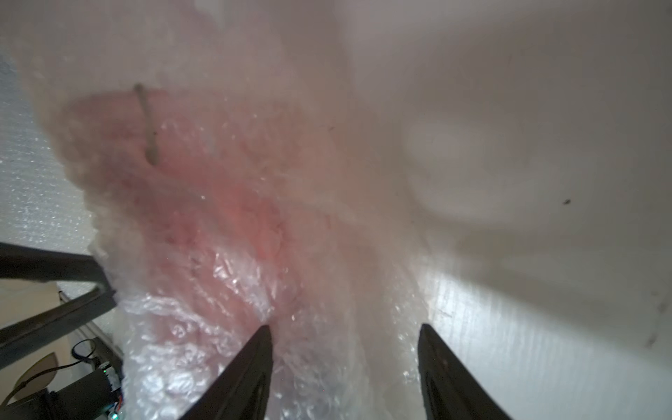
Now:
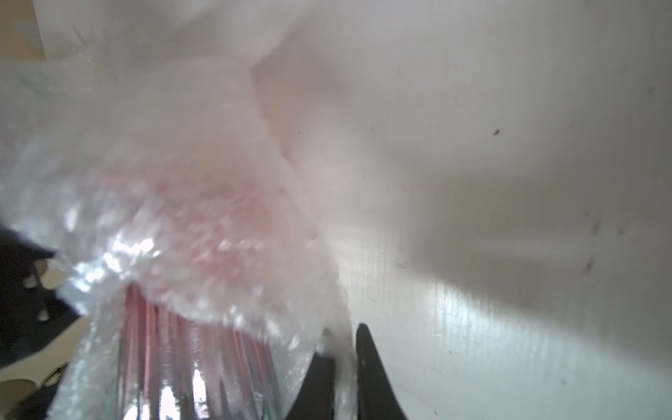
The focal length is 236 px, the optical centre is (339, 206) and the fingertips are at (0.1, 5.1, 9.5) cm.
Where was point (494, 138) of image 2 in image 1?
[564, 206]
